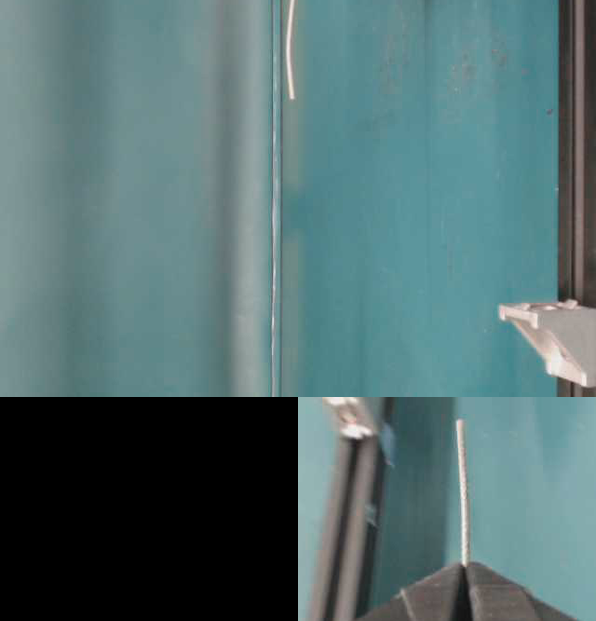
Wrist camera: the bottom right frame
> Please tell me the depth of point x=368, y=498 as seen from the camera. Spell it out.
Thirty centimetres
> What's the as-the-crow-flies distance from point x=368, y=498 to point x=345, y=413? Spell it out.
Four centimetres
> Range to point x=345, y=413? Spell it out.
Thirty-two centimetres
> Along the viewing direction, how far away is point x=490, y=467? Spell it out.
Thirty-five centimetres
